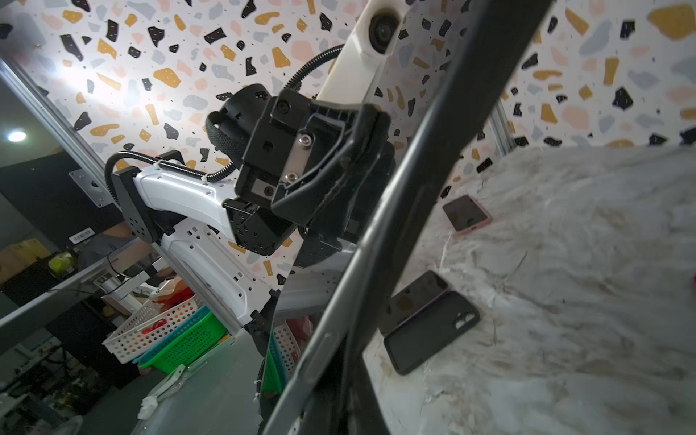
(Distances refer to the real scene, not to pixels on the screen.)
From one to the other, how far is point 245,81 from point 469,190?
0.68 meters

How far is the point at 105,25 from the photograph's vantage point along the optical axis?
0.60 metres

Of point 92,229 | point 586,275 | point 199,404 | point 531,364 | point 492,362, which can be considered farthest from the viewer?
point 92,229

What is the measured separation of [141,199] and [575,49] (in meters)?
0.83

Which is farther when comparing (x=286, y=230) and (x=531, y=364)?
(x=531, y=364)

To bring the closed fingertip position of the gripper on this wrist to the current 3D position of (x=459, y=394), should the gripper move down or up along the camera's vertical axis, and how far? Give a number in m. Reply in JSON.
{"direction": "down", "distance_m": 0.155}

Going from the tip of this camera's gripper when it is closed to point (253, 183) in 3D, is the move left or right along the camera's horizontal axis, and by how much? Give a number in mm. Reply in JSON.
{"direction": "left", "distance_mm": 54}

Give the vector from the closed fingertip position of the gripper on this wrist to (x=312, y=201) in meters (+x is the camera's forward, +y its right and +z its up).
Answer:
(0.021, -0.013, 0.057)

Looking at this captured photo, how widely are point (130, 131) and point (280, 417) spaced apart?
83.3 centimetres

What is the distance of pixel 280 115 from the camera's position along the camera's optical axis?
0.14m

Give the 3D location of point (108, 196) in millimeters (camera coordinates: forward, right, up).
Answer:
(749, -719, 54)

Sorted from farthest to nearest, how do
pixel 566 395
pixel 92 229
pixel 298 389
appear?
pixel 92 229
pixel 566 395
pixel 298 389

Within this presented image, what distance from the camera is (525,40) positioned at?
43 mm

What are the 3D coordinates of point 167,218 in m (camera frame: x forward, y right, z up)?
(0.390, -0.280, -0.006)

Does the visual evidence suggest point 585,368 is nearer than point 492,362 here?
Yes

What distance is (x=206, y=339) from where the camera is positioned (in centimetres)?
76.2

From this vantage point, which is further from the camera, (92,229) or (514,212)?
(92,229)

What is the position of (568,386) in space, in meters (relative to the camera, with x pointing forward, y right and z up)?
(0.250, 0.232, -0.165)

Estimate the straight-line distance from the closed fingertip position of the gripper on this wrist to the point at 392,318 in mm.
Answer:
386

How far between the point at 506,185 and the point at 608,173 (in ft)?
0.57

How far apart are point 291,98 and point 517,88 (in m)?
0.77

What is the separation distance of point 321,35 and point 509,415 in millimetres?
813

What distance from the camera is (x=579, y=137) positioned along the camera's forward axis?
22.90 inches

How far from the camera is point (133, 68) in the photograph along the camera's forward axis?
623 mm

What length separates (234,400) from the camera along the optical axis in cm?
51.4

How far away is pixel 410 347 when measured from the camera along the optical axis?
1.253 feet

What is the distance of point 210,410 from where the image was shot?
0.53 meters
